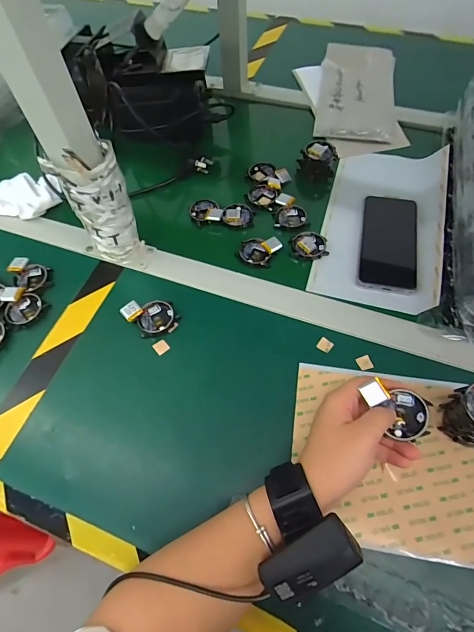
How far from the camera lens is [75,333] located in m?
0.456

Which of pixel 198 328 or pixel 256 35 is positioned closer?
pixel 198 328

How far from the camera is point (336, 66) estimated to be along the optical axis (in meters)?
0.720

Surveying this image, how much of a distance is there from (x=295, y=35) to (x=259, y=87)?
229 mm

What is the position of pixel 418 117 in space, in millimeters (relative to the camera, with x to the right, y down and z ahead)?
(308, -337, 621)

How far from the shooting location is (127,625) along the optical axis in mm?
263

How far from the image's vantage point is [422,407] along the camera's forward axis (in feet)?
1.078

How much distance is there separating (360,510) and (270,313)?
0.233 m

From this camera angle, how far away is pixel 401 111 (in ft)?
2.097

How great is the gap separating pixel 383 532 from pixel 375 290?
26.9 centimetres

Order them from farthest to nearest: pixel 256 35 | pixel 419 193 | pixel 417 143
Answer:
pixel 256 35
pixel 417 143
pixel 419 193

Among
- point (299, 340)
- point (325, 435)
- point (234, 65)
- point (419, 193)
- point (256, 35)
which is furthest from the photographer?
point (256, 35)

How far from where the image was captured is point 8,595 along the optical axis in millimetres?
924

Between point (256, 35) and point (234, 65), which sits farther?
point (256, 35)

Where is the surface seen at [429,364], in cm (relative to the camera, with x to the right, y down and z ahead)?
(21.9, 5.5, 41.6)

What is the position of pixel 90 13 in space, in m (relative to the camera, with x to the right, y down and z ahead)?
(-0.392, -0.811, 0.981)

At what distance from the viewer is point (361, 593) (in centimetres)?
31.3

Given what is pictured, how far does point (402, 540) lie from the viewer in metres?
0.329

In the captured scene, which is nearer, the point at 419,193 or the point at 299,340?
the point at 299,340

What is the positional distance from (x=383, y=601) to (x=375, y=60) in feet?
2.864

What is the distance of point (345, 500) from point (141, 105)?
645 millimetres

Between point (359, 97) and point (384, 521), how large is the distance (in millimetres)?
689

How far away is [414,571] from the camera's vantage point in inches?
12.53
